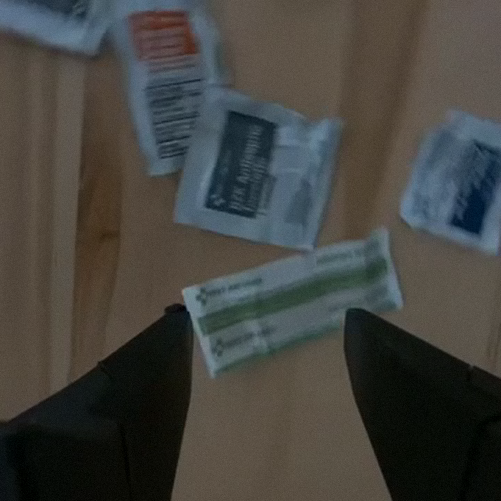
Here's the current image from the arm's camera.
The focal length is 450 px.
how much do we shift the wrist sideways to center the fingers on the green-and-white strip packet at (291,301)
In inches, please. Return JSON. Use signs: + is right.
{"right_in": 0.5}

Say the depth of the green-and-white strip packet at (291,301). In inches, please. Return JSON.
{"result_in": 6.9}

